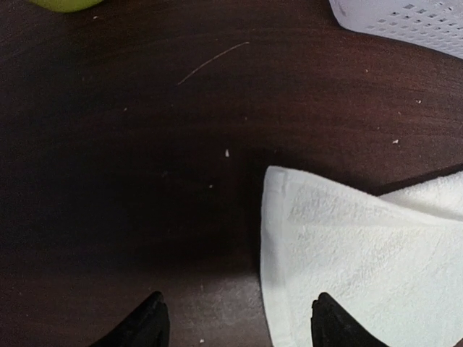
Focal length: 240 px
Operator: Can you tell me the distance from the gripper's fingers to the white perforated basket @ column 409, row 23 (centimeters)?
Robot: Around 19.1 centimeters
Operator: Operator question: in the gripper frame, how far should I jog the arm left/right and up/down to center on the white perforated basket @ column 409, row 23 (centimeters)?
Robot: Right: 11.0 centimeters, then up: 13.5 centimeters
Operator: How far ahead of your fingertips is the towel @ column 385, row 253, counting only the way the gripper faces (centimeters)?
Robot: Around 4.9 centimeters
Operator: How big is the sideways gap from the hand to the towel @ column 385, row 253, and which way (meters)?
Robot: Right: 0.102 meters
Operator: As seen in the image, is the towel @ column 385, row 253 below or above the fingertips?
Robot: Above
